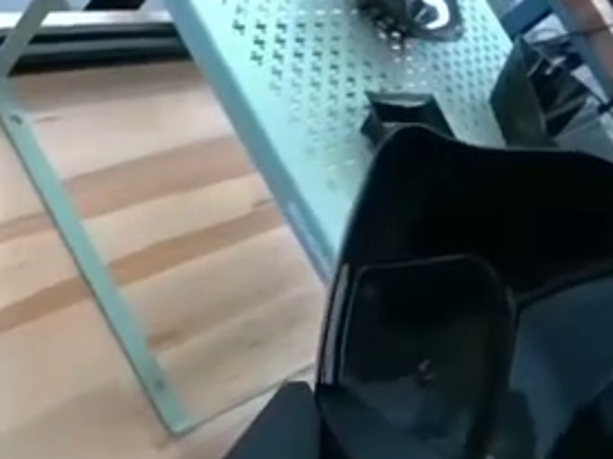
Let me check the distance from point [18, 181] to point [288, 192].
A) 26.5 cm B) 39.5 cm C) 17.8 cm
C) 17.8 cm
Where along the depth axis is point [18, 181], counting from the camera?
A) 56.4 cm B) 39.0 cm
B) 39.0 cm
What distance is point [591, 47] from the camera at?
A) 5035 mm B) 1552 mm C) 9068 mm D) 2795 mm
B) 1552 mm
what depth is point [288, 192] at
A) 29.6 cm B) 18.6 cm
A) 29.6 cm
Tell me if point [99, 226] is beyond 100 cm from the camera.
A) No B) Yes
A) No
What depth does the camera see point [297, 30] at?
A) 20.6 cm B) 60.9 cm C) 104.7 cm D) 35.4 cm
D) 35.4 cm
